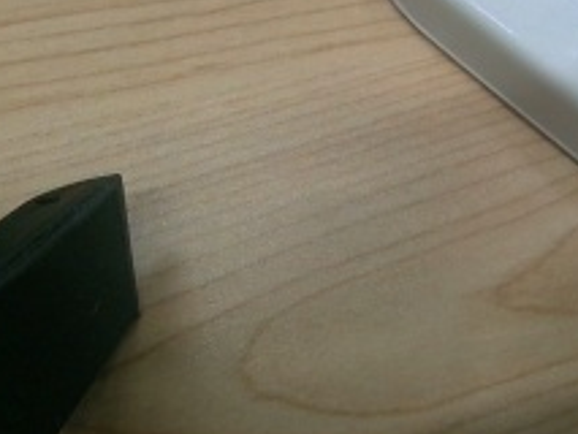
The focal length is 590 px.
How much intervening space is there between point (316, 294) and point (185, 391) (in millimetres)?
25

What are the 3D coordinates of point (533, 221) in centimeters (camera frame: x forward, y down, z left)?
(9.8, 0.1, -4.3)

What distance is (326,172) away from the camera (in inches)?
4.17

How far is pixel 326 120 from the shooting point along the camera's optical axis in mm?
110

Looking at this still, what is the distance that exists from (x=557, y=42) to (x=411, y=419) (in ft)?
0.227

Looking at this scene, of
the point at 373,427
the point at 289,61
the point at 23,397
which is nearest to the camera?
the point at 23,397

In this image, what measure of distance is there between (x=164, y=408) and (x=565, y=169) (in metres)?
0.079

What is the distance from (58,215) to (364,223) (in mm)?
49

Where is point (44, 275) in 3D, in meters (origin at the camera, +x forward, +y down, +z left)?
(0.070, 0.006, 0.027)

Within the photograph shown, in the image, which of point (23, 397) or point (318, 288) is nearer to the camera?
point (23, 397)

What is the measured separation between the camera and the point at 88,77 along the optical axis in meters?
0.119

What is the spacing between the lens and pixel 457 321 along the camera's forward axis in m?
0.094

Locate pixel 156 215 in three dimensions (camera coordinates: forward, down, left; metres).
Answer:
(0.106, 0.000, 0.023)

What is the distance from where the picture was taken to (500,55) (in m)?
0.102

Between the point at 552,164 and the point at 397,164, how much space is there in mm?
28

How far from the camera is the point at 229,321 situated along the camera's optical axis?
0.322ft

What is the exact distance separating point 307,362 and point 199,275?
0.023m

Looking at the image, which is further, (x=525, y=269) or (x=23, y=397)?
(x=525, y=269)

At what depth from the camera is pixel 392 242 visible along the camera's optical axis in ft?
0.328

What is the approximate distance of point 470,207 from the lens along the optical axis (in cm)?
10.1

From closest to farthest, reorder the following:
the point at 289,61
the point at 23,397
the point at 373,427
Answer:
the point at 23,397
the point at 373,427
the point at 289,61

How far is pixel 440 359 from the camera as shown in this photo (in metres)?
0.092
